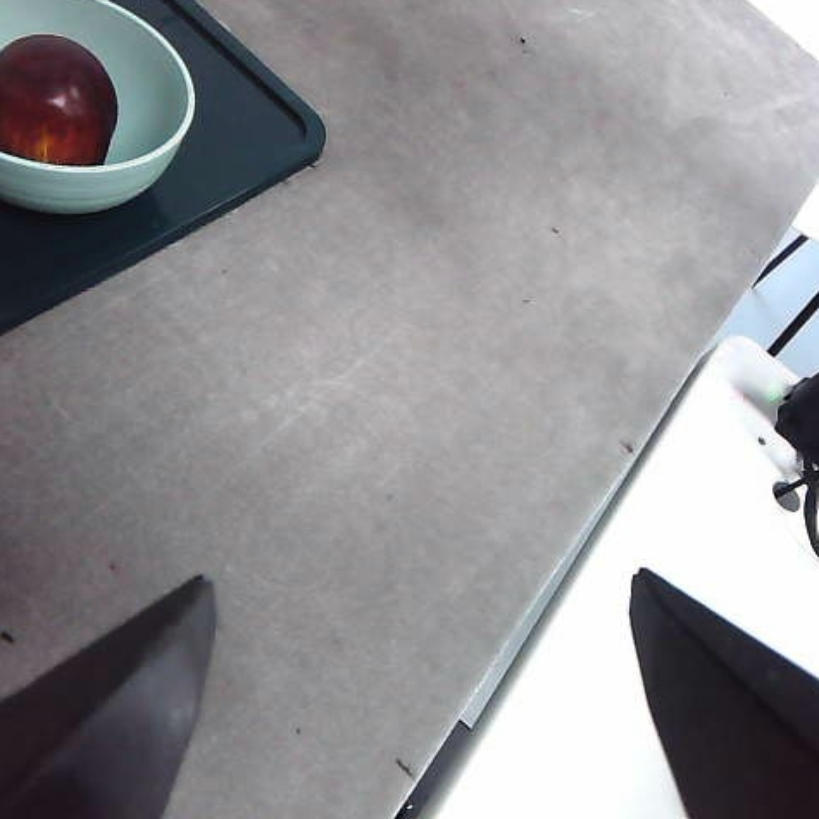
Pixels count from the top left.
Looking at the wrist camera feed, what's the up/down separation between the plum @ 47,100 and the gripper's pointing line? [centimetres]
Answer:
7.6 centimeters up
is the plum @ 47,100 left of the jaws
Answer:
yes
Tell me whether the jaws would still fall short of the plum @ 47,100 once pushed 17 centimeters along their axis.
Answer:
yes
